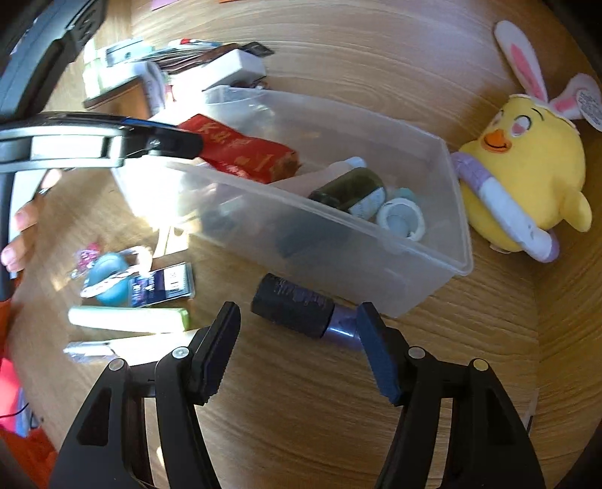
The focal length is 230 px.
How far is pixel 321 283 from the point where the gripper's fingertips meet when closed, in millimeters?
30

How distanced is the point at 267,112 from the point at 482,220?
0.817 feet

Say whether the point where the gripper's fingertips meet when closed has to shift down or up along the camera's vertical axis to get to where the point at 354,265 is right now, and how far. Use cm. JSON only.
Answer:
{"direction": "up", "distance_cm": 2.9}

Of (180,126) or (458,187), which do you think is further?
(180,126)

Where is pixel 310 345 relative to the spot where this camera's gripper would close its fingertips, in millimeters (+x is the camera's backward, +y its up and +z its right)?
(-5, -22, 7)

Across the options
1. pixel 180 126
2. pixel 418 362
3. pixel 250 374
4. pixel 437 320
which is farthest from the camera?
pixel 180 126

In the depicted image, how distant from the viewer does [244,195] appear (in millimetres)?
110

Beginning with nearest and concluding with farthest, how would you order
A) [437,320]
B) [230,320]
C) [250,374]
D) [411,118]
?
[230,320], [250,374], [437,320], [411,118]

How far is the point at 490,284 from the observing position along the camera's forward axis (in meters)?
0.166

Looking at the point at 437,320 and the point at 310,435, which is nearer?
the point at 310,435

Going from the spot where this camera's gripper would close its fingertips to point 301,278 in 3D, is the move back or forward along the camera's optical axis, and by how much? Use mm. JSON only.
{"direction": "forward", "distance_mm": 27}

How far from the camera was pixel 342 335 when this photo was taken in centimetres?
12.2

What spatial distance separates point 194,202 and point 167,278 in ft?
0.191

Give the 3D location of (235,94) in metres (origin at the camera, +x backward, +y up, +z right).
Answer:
(-0.218, 0.179, -0.070)

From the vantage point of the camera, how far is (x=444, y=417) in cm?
10.1

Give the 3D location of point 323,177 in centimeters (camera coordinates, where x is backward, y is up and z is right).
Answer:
(-19.0, 6.2, 2.3)

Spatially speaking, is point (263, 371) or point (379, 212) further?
point (379, 212)

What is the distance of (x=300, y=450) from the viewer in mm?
94

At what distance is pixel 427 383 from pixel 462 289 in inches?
5.86

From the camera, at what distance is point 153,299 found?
13.6 cm

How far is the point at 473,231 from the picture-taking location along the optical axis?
20.5cm

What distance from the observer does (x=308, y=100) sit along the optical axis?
19.8 cm

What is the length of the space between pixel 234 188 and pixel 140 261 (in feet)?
0.351

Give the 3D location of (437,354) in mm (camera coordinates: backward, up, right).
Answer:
(-130, -73, 99)

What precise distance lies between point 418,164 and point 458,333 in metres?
0.163

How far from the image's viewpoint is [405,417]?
1.80 inches

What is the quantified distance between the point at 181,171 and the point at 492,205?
220 millimetres
